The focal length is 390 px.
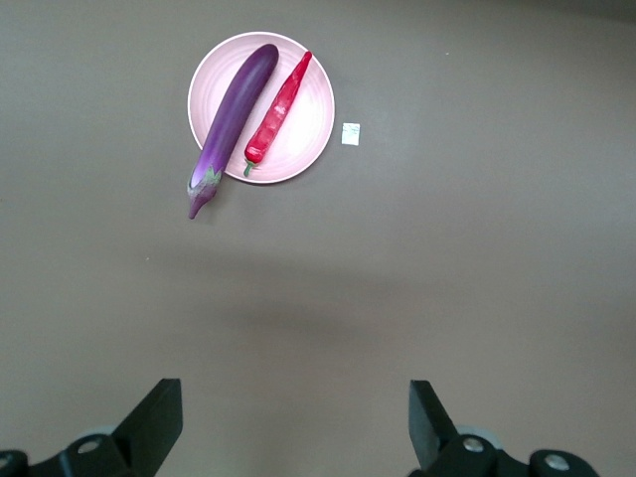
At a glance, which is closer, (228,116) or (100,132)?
(228,116)

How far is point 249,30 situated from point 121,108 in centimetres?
21.0

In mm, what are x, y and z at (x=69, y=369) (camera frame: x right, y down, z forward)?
(-388, 195, 588)

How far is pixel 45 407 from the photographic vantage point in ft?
1.952

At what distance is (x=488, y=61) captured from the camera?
53.8 cm

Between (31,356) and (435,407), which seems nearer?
(435,407)

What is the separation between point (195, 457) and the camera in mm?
612

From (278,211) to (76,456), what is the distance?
473 millimetres

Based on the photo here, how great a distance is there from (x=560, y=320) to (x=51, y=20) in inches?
33.60

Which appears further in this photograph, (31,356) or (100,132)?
(31,356)

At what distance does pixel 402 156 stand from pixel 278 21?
0.254 m

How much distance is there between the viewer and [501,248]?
0.576 meters

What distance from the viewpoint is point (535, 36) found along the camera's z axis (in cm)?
53.5

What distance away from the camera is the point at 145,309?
577mm

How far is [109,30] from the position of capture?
0.521 m

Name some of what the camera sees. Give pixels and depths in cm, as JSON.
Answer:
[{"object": "pink plate", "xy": [313, 134], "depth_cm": 53.9}, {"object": "small white tag", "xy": [351, 133], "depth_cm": 54.9}, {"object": "purple eggplant", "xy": [232, 113], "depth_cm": 50.0}, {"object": "red chili pepper", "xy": [278, 110], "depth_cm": 52.3}]

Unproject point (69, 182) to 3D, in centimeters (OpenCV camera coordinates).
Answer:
(-36.2, -8.7, 54.8)

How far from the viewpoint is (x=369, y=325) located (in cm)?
58.8
